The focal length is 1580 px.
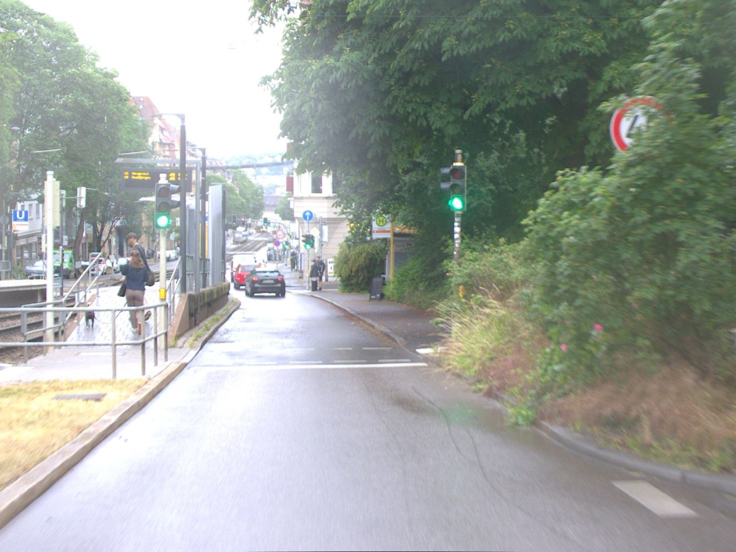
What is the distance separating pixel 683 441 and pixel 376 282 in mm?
66556

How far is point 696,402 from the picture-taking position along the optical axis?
38.6 feet

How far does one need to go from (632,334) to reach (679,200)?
3.79ft

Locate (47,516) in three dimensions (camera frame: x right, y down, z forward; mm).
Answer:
(-1943, 1449, 9562)

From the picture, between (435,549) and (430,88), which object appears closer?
(435,549)

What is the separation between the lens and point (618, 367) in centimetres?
1311

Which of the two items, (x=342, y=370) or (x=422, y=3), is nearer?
(x=342, y=370)

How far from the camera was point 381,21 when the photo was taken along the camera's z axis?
98.6ft

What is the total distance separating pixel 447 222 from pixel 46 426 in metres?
32.0

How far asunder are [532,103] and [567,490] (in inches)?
879

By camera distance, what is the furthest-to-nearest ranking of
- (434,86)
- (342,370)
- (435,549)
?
(434,86), (342,370), (435,549)

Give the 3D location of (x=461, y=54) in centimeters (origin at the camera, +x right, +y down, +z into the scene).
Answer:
(168, -396, 2838)

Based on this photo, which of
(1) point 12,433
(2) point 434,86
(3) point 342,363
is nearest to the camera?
(1) point 12,433

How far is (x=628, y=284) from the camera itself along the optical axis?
1207 centimetres

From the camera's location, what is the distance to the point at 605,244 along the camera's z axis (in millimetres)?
11621

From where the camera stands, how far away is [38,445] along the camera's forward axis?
43.6ft

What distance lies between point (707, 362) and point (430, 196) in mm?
31726

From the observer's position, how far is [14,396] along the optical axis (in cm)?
1863

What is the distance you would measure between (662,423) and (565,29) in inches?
686

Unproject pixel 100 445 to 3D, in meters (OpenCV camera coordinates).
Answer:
(-2.14, 1.35, 12.59)

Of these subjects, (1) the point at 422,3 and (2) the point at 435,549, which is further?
(1) the point at 422,3

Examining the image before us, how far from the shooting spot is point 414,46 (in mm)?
31057

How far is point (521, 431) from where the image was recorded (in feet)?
46.5
